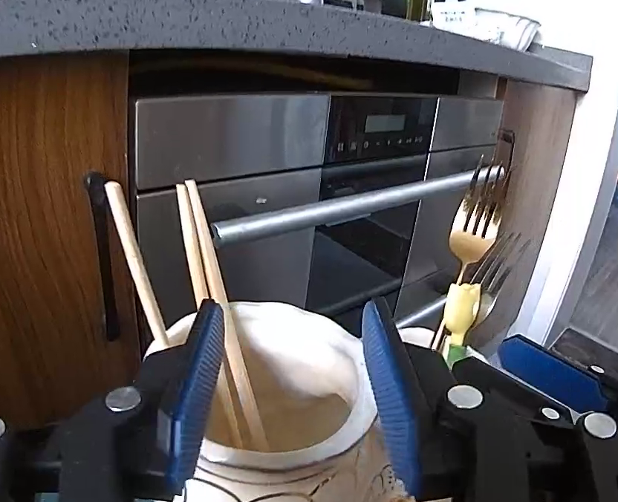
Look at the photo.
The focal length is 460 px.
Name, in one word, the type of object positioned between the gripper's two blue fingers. Container
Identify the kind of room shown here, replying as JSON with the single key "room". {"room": "kitchen"}
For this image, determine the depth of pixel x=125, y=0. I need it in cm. Roughly 25.1 cm from the viewpoint.
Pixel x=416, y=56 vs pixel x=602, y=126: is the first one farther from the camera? No
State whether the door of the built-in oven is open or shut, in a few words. It is shut
